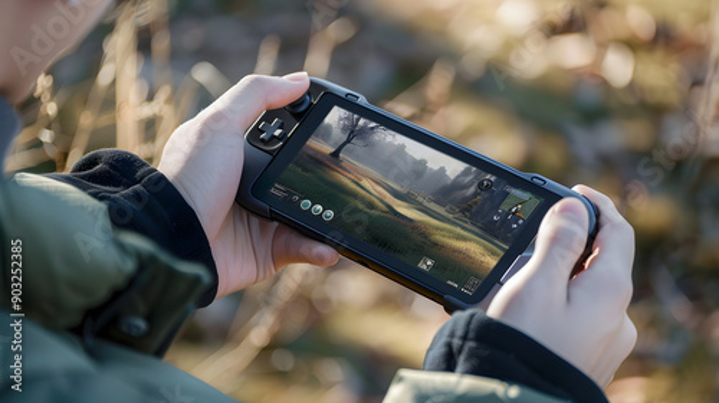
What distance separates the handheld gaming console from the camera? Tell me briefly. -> The estimated depth of the handheld gaming console from the camera is 26.2 inches.
